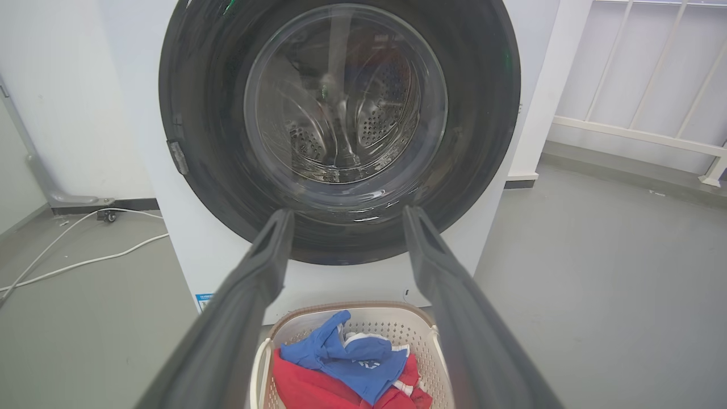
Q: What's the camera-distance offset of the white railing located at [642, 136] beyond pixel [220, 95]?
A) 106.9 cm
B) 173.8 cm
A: A) 106.9 cm
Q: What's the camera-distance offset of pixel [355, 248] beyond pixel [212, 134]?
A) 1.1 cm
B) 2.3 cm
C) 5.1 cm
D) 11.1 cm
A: D) 11.1 cm
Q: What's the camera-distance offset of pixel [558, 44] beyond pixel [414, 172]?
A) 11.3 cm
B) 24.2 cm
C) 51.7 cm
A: C) 51.7 cm
